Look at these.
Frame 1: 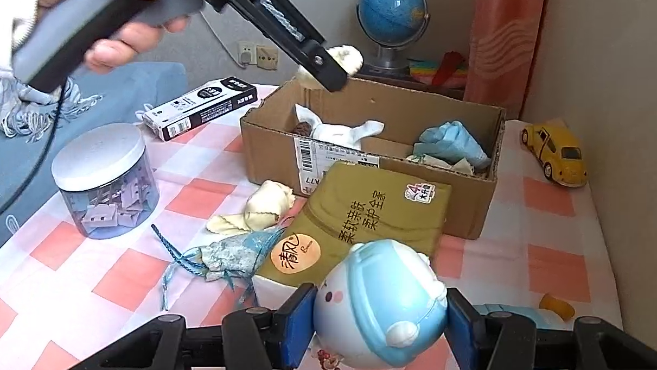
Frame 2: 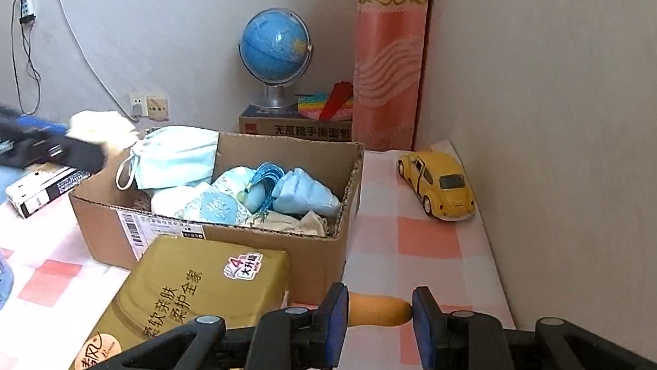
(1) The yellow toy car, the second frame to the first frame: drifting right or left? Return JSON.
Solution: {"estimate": "right"}
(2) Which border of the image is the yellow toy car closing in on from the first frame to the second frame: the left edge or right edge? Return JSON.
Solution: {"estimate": "left edge"}
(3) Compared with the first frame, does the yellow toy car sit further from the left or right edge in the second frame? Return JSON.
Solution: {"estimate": "right"}
